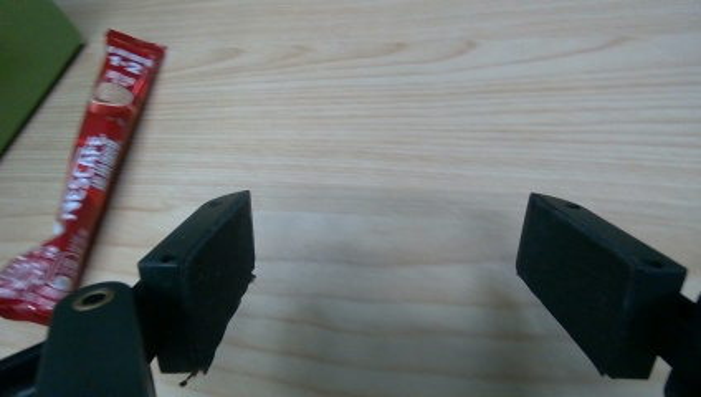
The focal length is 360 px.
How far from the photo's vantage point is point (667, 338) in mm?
62

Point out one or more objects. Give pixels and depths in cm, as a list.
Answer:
- green lid [23, 57]: 17.5 cm

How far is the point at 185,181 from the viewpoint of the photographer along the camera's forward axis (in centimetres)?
14.7

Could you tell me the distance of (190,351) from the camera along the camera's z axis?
2.63 inches

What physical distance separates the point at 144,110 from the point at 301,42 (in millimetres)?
85

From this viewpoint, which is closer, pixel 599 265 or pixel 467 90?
pixel 599 265

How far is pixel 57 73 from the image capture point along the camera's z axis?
0.191 m

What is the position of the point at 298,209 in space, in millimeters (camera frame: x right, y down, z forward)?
(-19, 4, 134)

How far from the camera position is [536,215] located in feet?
0.287

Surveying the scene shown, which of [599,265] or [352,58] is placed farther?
[352,58]

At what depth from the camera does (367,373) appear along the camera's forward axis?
0.337ft

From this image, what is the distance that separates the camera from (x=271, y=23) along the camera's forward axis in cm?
19.7

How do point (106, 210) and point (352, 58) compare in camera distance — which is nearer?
point (106, 210)

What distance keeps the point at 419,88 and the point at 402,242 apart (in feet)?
0.242

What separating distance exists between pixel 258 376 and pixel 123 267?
6.7 centimetres

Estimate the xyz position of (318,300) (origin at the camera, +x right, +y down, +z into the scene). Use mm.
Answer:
(-10, 33, 115)

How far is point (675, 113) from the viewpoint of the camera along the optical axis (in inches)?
5.32
